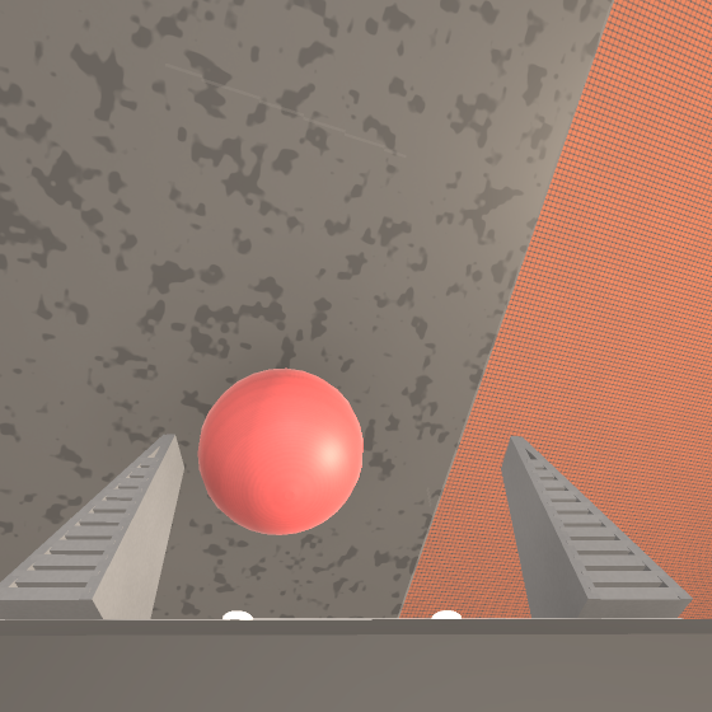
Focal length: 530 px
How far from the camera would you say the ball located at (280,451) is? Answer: 12.3 centimetres
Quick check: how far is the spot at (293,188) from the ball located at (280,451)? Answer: 7.2 centimetres
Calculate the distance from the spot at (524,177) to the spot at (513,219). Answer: 1.2 centimetres
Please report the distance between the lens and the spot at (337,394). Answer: 14.0 centimetres
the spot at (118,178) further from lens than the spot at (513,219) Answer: no
